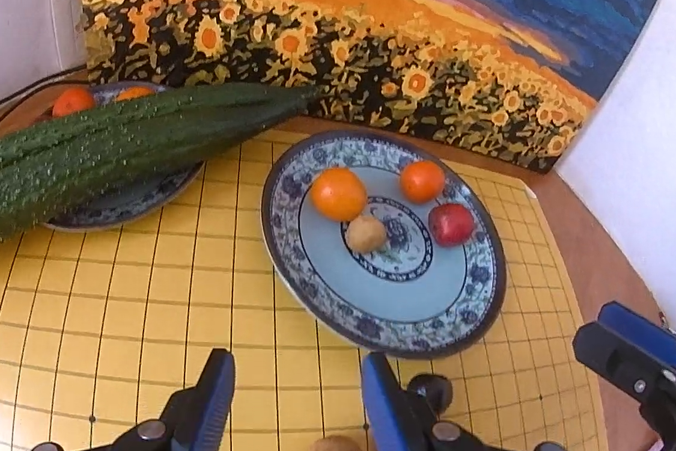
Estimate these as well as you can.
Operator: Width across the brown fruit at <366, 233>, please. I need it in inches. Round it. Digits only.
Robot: 1
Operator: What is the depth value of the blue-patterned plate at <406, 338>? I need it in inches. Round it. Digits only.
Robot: 8
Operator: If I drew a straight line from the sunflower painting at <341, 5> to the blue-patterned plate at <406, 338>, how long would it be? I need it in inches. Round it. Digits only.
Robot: 9
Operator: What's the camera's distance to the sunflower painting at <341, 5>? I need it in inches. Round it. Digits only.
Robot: 9
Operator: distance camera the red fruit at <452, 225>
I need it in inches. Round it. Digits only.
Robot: 9
